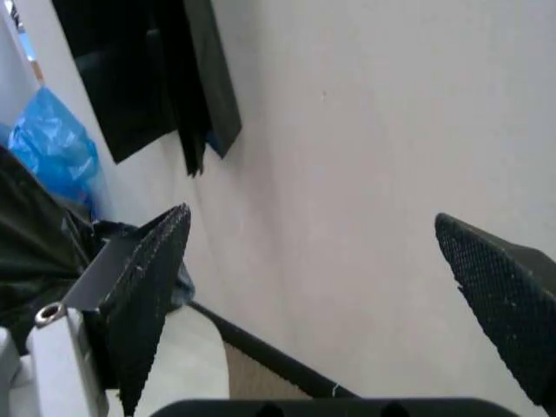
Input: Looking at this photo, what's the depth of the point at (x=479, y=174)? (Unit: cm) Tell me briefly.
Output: The depth of the point at (x=479, y=174) is 25.8 centimetres.
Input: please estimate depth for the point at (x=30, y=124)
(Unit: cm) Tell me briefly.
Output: From where the picture was taken, the point at (x=30, y=124) is about 66.8 centimetres away.
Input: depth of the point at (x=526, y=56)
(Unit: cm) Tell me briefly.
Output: From where the picture was taken, the point at (x=526, y=56) is about 21.2 centimetres away.
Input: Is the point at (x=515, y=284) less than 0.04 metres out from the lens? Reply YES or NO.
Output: NO
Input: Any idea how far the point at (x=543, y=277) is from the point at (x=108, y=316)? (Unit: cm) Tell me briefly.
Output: A string stretched from the point at (x=543, y=277) to the point at (x=108, y=316) would measure 11.4 centimetres.
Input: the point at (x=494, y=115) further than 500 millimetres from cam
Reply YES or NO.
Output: NO
